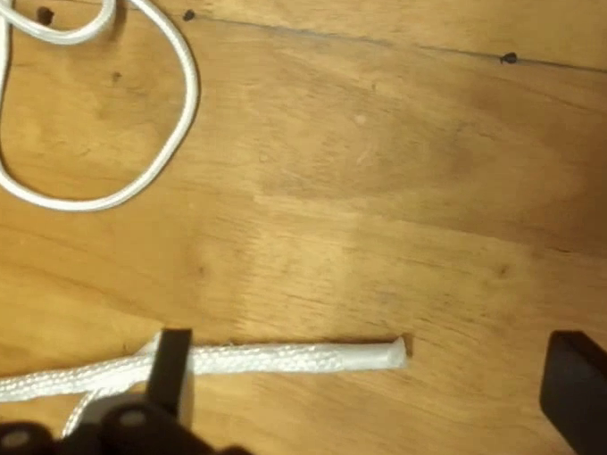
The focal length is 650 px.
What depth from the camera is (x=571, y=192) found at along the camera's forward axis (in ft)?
0.964

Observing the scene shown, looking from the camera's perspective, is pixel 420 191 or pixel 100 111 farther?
pixel 100 111

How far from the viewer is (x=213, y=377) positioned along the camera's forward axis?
34.0cm

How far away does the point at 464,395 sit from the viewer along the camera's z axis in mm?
317

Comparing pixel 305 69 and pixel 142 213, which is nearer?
pixel 305 69

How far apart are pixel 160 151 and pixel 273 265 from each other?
8.0 cm

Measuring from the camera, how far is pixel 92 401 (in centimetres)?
34.0

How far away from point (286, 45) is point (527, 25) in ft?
0.336

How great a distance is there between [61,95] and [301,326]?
0.561 ft

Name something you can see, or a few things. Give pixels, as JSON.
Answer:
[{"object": "thick white rope", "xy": [297, 356]}]

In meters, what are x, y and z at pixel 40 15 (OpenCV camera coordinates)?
(-0.134, -0.108, 0.329)

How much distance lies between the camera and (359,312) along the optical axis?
32.0cm

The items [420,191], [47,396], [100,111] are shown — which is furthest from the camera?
[47,396]

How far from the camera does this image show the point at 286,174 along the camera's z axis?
1.037 ft

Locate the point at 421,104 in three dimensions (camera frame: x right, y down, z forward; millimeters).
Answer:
(52, -54, 300)

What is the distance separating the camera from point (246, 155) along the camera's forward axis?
31.8 cm

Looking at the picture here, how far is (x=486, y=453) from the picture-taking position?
31.9cm

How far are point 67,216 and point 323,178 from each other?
14.0 cm
